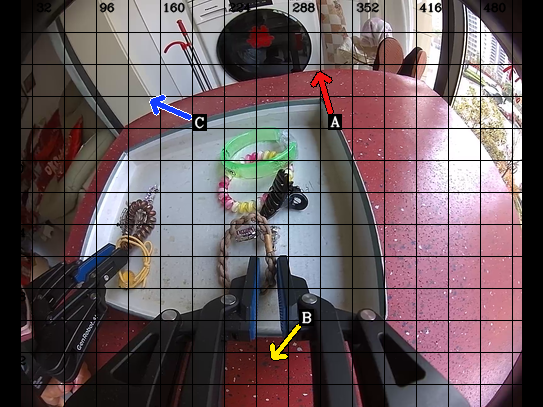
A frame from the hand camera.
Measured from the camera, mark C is 69.3 centimetres away.
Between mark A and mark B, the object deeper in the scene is mark A.
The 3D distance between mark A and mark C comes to 81.3 centimetres.
